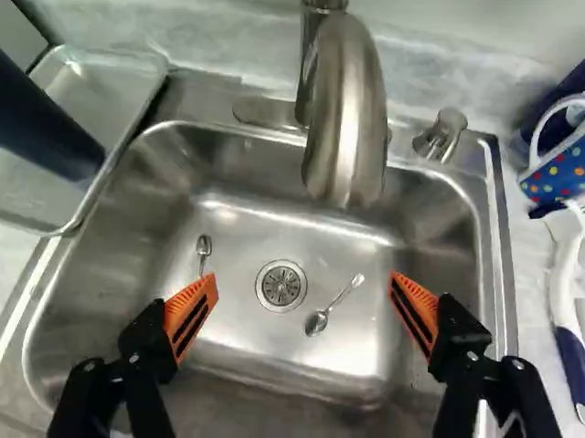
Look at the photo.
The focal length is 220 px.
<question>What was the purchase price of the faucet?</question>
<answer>The photo cannot show that.</answer>
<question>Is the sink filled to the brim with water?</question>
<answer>No, it is not.</answer>
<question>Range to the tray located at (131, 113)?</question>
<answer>Around 35.3 centimeters.</answer>
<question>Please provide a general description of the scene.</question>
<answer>A stainless steel sink holds two spoons, one on either side of a round drain, with a metal faucet extending above. A tray with a dark object over it stands to the left, and a blue mug with colorful dots is at the right edge. Two black and orange gripper fingers reach in from the bottom of the view.</answer>
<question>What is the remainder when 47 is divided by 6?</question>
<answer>The remainder is 5.</answer>
